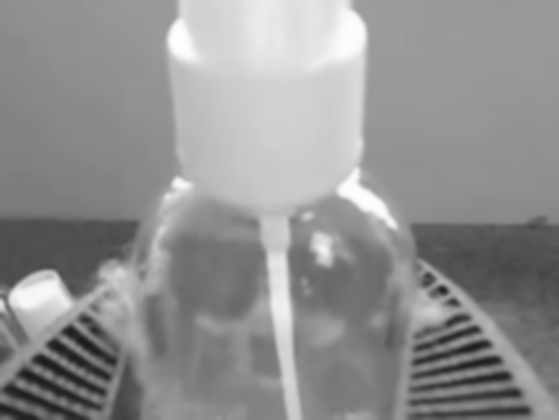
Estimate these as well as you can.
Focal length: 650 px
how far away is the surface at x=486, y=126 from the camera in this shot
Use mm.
~487 millimeters
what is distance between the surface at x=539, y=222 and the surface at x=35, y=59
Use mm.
~402 millimeters
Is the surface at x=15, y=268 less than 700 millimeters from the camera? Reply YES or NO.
YES
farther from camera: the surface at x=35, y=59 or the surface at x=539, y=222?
the surface at x=539, y=222
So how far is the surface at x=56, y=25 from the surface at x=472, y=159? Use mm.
~320 millimeters
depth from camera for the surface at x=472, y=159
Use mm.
~500 millimeters
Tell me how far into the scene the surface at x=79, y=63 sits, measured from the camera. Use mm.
~451 millimeters
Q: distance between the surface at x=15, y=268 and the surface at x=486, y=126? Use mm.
~361 millimeters
